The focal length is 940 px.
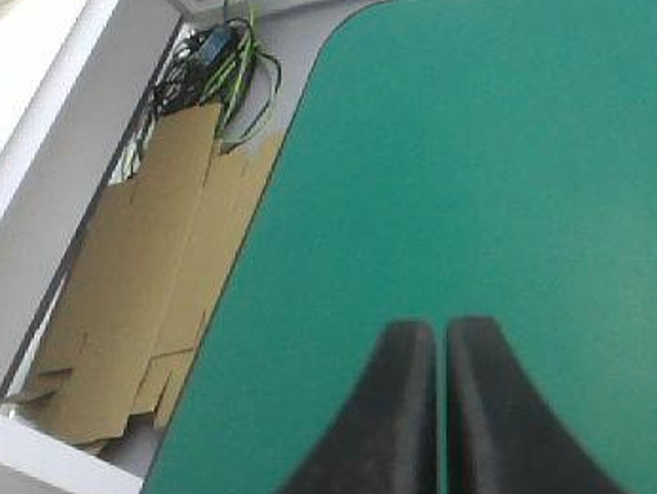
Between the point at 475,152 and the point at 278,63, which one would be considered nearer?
the point at 475,152

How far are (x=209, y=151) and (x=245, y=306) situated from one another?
1518 mm

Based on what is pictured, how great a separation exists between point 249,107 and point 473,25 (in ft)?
5.256

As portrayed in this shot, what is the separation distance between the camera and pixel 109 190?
2.039m

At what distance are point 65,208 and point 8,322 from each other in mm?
253

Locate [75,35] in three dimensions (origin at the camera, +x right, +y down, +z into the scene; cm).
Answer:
(-34.5, -29.2, 131.0)

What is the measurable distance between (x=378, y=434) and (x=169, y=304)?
1.643 metres

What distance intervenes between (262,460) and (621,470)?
0.139m

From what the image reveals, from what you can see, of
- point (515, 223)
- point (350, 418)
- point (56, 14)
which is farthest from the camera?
point (56, 14)

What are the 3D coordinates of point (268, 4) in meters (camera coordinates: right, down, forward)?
(-0.139, -0.554, 2.129)

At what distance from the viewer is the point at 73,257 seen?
1965 millimetres

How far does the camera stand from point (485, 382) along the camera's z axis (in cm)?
9.8

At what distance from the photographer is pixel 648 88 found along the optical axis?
343 mm

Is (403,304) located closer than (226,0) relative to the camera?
Yes

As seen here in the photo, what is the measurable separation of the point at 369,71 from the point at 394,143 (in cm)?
5.8

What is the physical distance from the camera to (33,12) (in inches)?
53.10

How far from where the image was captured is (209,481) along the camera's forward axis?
14.69 inches

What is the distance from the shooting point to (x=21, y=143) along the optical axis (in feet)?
4.046

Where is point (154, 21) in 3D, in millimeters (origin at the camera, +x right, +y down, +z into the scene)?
(-404, -525, 2201)

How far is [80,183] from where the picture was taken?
1994 millimetres

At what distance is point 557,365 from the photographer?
0.308m

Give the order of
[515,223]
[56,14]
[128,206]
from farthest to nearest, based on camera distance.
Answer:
[128,206]
[56,14]
[515,223]
